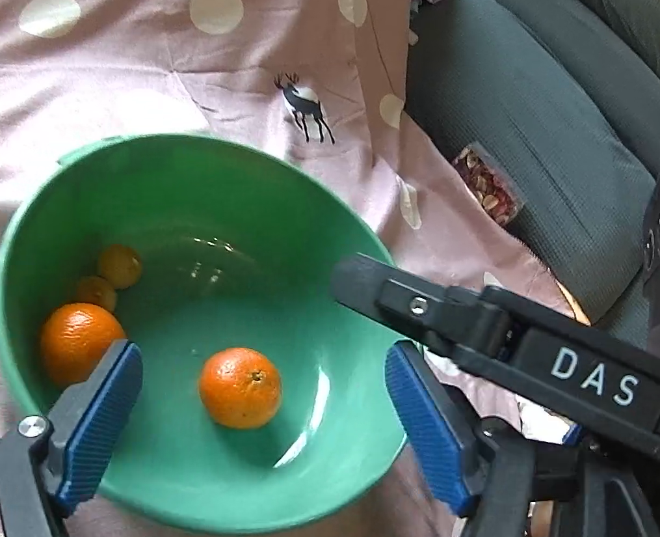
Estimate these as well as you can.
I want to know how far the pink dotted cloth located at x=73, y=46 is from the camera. 29.3cm
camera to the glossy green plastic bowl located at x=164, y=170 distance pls 21.0cm
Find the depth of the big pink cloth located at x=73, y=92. 27.3cm
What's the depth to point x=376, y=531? 20.9cm
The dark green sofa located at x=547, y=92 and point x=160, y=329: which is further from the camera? the dark green sofa located at x=547, y=92
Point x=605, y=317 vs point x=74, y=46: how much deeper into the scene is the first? 26.1cm
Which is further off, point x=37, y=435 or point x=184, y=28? point x=184, y=28
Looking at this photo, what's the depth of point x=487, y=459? 7.3cm
